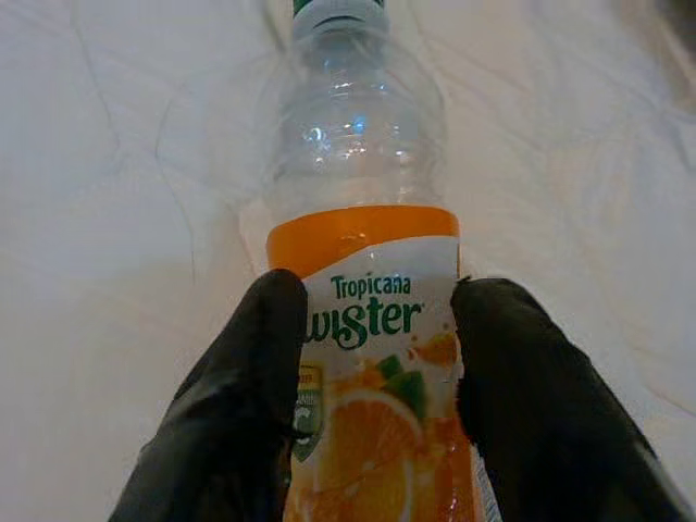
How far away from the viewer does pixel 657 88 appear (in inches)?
6.65

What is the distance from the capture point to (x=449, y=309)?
0.358 feet

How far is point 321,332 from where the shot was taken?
107 mm

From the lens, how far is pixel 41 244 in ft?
0.44

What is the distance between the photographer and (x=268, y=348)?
0.249 ft

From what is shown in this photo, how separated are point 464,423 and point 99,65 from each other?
6.07 inches

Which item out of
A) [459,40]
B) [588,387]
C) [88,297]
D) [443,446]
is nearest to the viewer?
[588,387]

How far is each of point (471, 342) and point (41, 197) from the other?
0.13m

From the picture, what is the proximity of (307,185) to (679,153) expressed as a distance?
141mm

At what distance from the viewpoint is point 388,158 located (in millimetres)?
116

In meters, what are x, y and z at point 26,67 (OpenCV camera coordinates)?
(-0.103, -0.062, 0.145)

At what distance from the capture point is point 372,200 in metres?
0.11

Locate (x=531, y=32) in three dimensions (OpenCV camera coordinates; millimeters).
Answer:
(70, -86, 168)

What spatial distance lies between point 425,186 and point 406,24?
2.93 inches

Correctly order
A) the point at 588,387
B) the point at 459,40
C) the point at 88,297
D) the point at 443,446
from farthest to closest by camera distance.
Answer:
the point at 459,40
the point at 88,297
the point at 443,446
the point at 588,387

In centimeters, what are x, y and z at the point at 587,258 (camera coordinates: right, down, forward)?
(8.2, -0.1, 15.1)

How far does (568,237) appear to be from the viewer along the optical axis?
0.15 m

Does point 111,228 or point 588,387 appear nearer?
point 588,387

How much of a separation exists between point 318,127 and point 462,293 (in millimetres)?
58

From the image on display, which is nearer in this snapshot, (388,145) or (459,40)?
(388,145)

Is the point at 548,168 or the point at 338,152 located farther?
the point at 548,168

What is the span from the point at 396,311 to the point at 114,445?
8.9cm

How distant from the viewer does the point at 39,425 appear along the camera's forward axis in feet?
0.41
